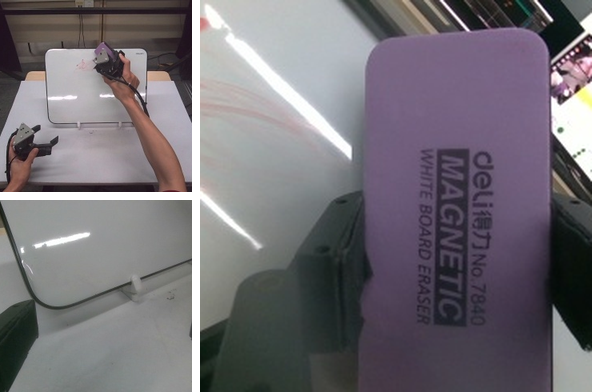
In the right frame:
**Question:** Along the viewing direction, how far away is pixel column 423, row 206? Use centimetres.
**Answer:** 8.5 centimetres

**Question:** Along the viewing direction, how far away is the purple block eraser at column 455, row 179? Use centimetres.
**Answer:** 8.3 centimetres

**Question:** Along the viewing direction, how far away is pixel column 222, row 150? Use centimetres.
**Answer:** 11.2 centimetres

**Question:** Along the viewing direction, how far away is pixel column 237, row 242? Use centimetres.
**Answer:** 11.1 centimetres

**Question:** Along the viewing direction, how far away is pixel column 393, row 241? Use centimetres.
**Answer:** 8.7 centimetres

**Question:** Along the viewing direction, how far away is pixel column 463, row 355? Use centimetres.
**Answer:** 8.3 centimetres

